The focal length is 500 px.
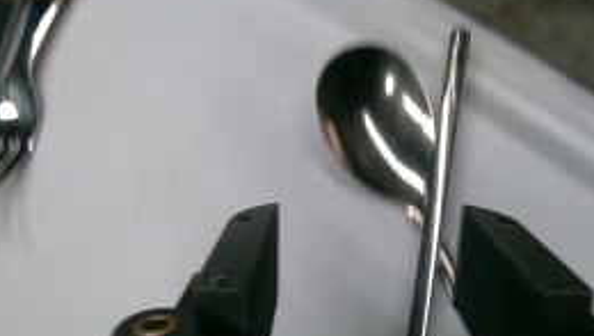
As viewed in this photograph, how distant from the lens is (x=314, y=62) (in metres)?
0.18

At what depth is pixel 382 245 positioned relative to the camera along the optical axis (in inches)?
5.75

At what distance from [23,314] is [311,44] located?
0.427ft

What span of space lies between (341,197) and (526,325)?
8.8 cm

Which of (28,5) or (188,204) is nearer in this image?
(188,204)

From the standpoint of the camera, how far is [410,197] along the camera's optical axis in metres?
0.15

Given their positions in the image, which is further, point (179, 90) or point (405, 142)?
point (179, 90)

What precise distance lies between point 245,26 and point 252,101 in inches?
1.38

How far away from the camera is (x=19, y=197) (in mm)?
170

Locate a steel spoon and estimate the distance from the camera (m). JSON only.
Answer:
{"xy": [373, 138], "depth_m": 0.150}

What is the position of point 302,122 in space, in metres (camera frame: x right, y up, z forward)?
(0.002, 0.015, 0.170)

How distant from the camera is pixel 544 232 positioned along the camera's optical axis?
0.14m

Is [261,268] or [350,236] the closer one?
[261,268]

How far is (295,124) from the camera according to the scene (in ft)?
0.56

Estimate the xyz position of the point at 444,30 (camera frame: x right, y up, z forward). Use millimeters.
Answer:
(53, 49, 181)

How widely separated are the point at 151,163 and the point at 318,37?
2.96 inches

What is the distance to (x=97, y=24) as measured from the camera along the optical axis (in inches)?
8.02

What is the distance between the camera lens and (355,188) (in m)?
0.16
